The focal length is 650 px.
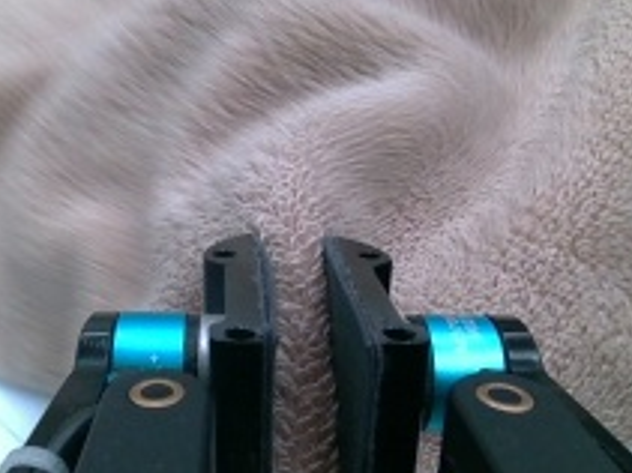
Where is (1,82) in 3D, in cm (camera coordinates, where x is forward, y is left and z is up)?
(23.2, 11.8, 5.8)

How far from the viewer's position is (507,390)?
0.075m

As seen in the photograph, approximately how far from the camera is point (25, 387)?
0.168 m

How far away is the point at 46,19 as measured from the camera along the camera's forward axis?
255 mm

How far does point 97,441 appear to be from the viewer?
60 mm

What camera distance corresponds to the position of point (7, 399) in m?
0.167

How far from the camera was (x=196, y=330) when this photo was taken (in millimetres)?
84

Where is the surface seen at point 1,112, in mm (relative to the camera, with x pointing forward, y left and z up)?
(223, 113, 45)

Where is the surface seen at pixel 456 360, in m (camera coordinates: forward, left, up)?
(0.083, -0.017, -0.015)

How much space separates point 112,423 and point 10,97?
0.200 m

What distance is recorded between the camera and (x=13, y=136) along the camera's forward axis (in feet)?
0.706

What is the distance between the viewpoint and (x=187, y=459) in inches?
2.32

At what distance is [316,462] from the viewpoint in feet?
0.314
